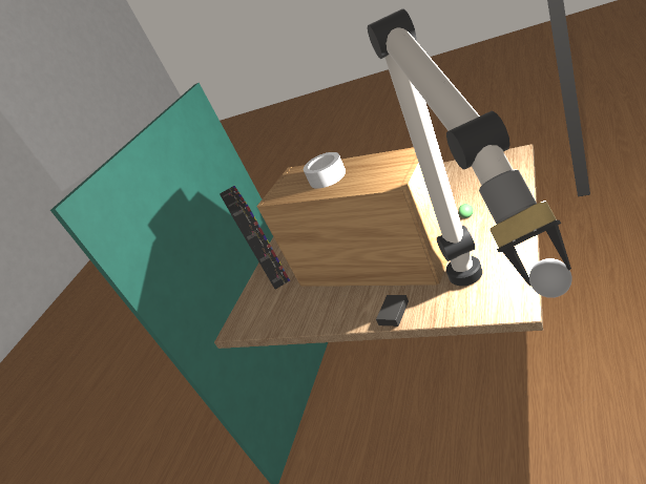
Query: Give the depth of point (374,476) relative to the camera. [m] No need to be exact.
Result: 1.9 m or so.
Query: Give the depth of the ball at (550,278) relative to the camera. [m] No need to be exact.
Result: 0.7 m or so.
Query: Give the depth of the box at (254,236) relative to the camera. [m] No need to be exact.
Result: 1.5 m or so.
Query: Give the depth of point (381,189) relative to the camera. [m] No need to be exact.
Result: 1.2 m or so.
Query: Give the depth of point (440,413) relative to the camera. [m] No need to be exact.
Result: 2.0 m or so.
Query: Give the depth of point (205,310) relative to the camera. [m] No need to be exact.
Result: 1.8 m or so.
